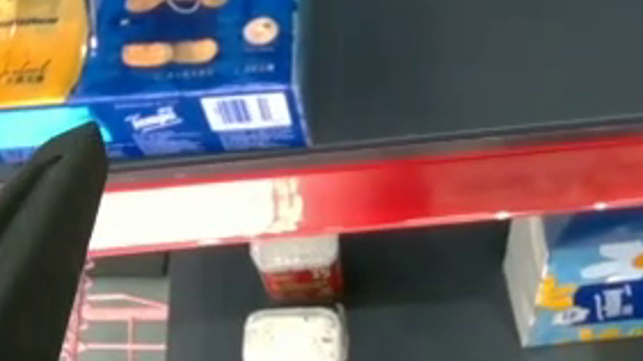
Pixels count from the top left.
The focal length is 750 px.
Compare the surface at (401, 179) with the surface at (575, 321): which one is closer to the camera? The surface at (401, 179).
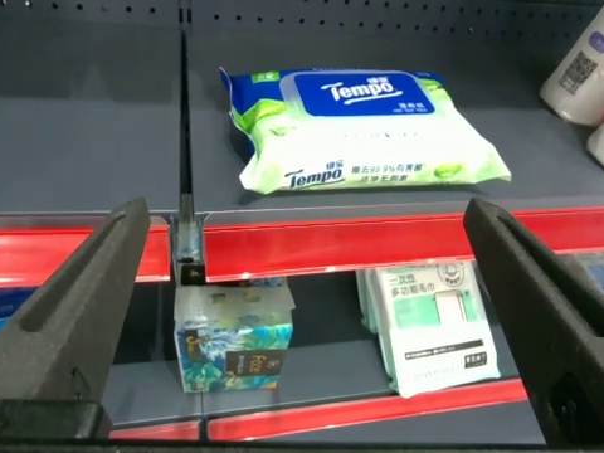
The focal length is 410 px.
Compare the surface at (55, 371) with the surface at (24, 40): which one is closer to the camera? The surface at (55, 371).
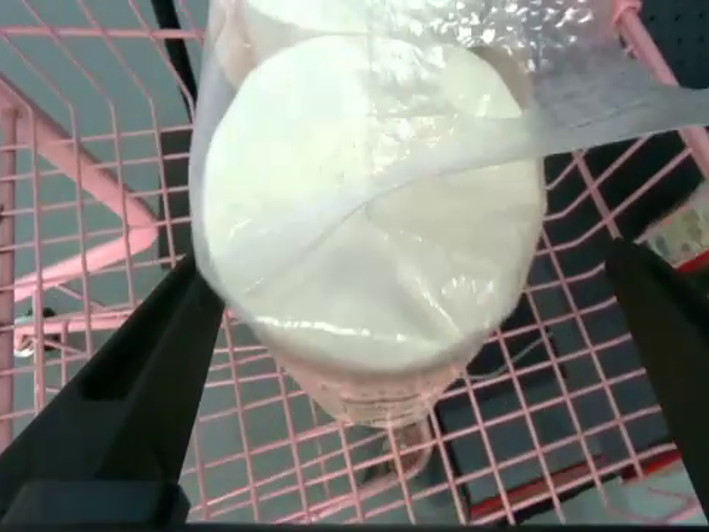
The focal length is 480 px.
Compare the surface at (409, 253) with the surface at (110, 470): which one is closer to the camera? The surface at (110, 470).
